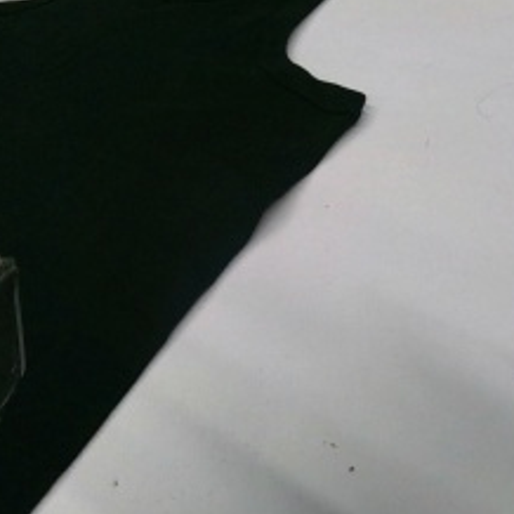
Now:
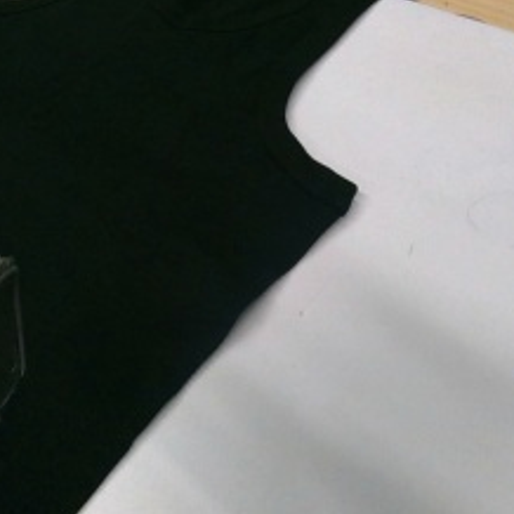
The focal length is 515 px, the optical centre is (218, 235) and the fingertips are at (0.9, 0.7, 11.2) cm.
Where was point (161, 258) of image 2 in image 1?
[178, 175]
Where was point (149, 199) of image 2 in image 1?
[161, 130]
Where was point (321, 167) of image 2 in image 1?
[328, 85]
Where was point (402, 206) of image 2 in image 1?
[412, 108]
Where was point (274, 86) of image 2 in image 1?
[273, 32]
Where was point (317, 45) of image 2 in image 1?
out of view
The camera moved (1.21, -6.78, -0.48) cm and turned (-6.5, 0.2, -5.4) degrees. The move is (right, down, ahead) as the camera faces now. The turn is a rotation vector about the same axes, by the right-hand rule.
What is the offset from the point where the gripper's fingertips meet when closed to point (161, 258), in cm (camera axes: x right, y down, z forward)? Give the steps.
Same point in image 1: (178, 175)
Lens distortion: small
With the camera's turn undone = (178, 175) rotated by (6.5, -0.2, 5.4) degrees = (184, 111)
Parallax in y = 111 - 258 = -147 px
Pixels from centre = 111 - 235 = -124 px
Depth = (focal length * move down - pixels from centre * move ahead) / parallax = (515 * (-6.78) - (-124) * (-0.48)) / (-147) = (-3491.7 - 59.52) / (-147) = -3551.22 / (-147) = 24.2 cm
Right of the camera = (x - centre x) * depth / focal length = (161 - 218) * 24.2 / 515 = -2.7 cm
Down from the camera = (y - centre y) * depth / focal length = (258 - 235) * 24.2 / 515 = 1.1 cm
Offset = (right, down, depth) - fingertips = (-2.7, 1.1, 24.2) - (0.9, 0.7, 11.2) = (-3.6, 0.4, 13.0) cm
Between the fingers? no
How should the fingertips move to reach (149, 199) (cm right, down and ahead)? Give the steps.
Same point in image 1: (161, 130)
Lens distortion: small
With the camera's turn undone = (161, 130) rotated by (6.5, -0.2, 5.4) degrees = (171, 62)
Parallax in y = 62 - 199 = -137 px
Pixels from centre = 62 - 235 = -173 px
Depth = (focal length * move down - pixels from centre * move ahead) / parallax = (515 * (-6.78) - (-173) * (-0.48)) / (-137) = (-3491.7 - 83.04) / (-137) = -3574.74 / (-137) = 26.1 cm
Right of the camera = (x - centre x) * depth / focal length = (149 - 218) * 26.1 / 515 = -3.5 cm
Down from the camera = (y - centre y) * depth / focal length = (199 - 235) * 26.1 / 515 = -1.8 cm
Offset = (right, down, depth) - fingertips = (-3.5, -1.8, 26.1) - (0.9, 0.7, 11.2) = (-4.4, -2.5, 14.9) cm
Between the fingers? no
